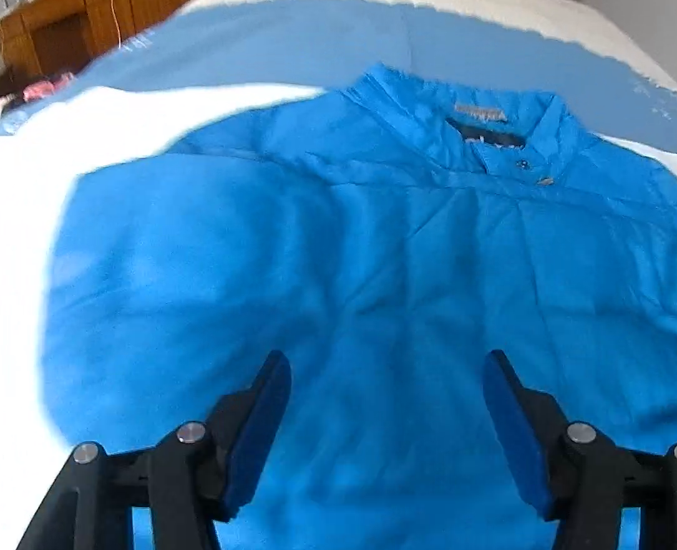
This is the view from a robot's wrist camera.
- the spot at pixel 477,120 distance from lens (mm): 275
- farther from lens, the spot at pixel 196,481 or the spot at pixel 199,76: spot at pixel 199,76
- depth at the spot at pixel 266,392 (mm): 98
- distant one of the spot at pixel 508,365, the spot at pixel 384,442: spot at pixel 384,442
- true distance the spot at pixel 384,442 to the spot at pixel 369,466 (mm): 11
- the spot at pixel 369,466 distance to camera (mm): 133
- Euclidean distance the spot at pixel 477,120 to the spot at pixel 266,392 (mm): 269
